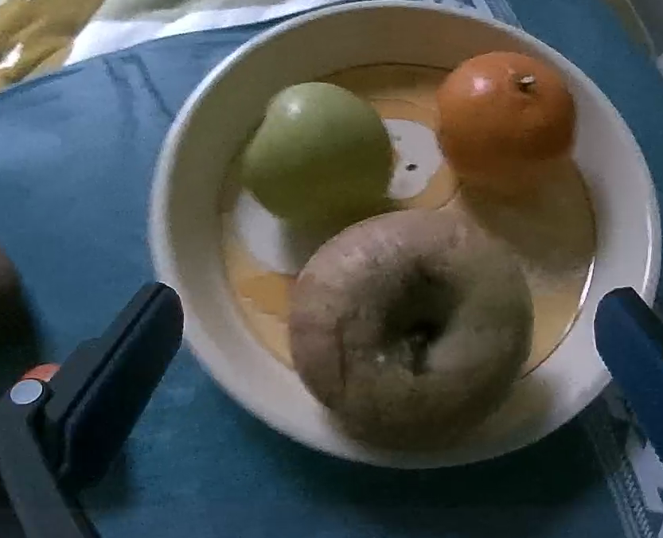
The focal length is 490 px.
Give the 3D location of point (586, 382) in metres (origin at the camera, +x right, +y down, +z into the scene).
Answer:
(0.083, 0.043, 0.148)

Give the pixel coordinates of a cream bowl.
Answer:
[637,171]

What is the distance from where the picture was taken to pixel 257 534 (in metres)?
0.163

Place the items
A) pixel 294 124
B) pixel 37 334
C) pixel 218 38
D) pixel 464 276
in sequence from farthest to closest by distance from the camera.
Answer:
pixel 218 38 > pixel 37 334 > pixel 294 124 > pixel 464 276

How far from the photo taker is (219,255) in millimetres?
192

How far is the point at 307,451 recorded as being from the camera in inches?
6.83

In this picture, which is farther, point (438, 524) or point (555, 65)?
point (555, 65)

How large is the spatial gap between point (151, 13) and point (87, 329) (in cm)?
46.6

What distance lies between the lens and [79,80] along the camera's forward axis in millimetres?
234

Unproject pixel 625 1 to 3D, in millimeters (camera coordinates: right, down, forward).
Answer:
(371, -320, 465)

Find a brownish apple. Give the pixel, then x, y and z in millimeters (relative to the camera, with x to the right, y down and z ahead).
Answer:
(411,322), at (20, 14, 127)

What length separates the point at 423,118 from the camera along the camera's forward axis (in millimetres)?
215

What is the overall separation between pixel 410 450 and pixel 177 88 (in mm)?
199

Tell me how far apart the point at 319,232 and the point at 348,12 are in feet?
0.338

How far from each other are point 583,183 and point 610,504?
0.472 ft

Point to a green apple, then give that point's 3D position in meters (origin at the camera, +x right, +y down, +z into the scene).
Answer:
(319, 159), at (-0.004, -0.036, 0.160)

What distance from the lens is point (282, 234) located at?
0.649ft

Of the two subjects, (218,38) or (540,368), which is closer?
(540,368)

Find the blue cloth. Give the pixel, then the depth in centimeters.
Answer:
[315, 537], 16.2 centimeters

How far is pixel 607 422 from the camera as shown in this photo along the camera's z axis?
6.78 inches

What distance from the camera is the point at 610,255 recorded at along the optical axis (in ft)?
0.587
